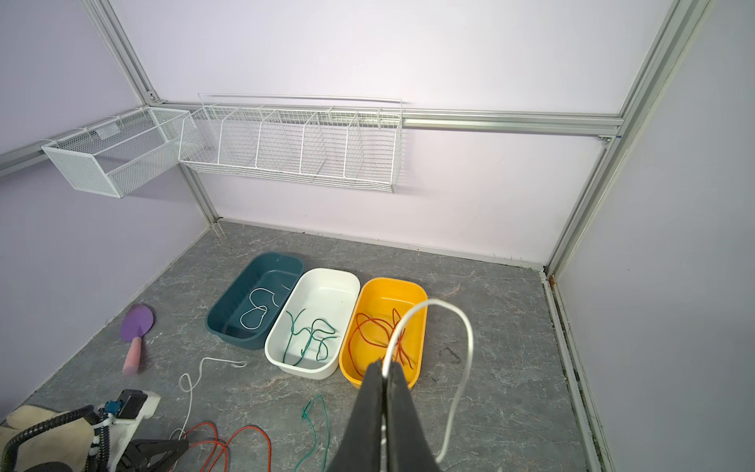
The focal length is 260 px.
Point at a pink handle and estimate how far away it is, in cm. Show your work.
Position in the image: (135, 351)
Opposite edges: (128, 375), (138, 337)
Size in pixels = sqrt((138 - 128)^2 + (375 - 337)^2) = 39 px
Actual size: about 8.9 cm
Distance = focal length * actual size / size in pixels = 260 * 8.9 / 39 = 59.3 cm
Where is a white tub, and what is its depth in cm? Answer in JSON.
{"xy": [326, 290], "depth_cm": 72.8}
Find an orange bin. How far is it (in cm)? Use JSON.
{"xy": [386, 295], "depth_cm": 69.7}
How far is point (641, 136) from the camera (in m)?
0.50
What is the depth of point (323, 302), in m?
0.71
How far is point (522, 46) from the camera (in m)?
0.51
